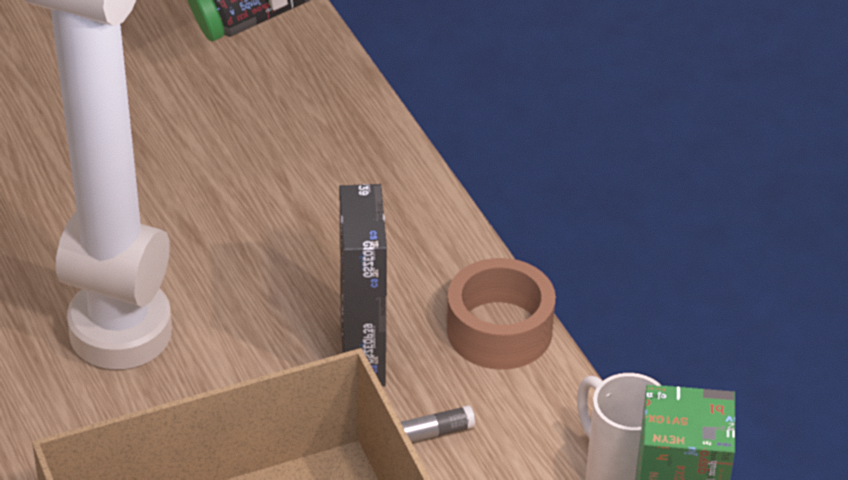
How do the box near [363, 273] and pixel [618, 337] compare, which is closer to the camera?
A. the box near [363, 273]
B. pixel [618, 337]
A
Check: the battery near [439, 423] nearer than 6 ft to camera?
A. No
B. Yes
A
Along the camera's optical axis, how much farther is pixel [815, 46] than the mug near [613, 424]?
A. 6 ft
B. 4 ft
A
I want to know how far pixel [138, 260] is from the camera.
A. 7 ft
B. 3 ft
A
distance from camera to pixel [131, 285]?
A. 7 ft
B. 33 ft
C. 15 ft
A
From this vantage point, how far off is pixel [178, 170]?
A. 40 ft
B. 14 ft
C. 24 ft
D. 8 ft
D
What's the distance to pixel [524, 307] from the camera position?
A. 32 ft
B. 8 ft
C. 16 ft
B
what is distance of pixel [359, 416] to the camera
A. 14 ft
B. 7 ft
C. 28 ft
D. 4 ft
B
